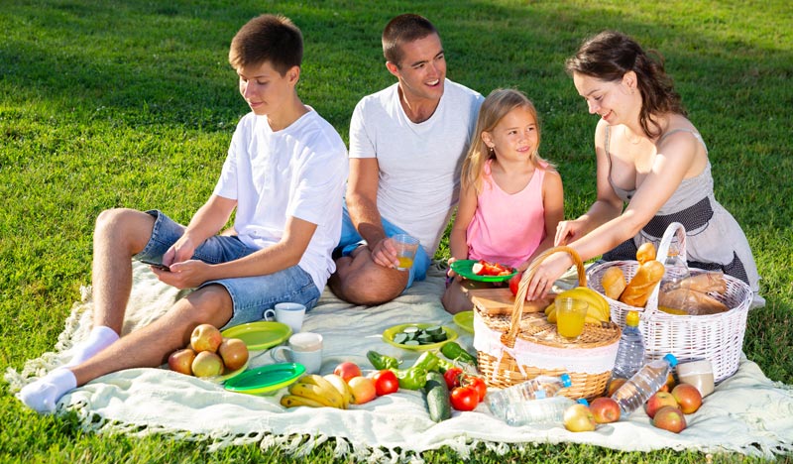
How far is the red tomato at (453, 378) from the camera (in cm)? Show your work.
Endpoints: (450, 367), (450, 390)
Physical size ≈ 11.6 cm
Size in pixels = 390 - 367 = 23 px
Focal length ≈ 890 px
Distance from the camera = focal length × physical size / size in pixels = 890 × 11.6 / 23 = 448.9 cm
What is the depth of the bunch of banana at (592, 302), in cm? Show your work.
Endpoints: (545, 310), (610, 310)
Physical size ≈ 32.2 cm
Size in pixels = 610 - 545 = 65 px
Distance from the camera = focal length × physical size / size in pixels = 890 × 32.2 / 65 = 440.9 cm
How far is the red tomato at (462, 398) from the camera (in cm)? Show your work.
Endpoints: (449, 398), (479, 398)
Physical size ≈ 14.2 cm
Size in pixels = 479 - 449 = 30 px
Distance from the camera = focal length × physical size / size in pixels = 890 × 14.2 / 30 = 421.3 cm
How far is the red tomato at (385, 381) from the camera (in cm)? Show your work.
Endpoints: (374, 386), (398, 379)
Physical size ≈ 12.6 cm
Size in pixels = √((398 - 374)² + (386 - 379)²) = 25 px
Distance from the camera = focal length × physical size / size in pixels = 890 × 12.6 / 25 = 448.6 cm
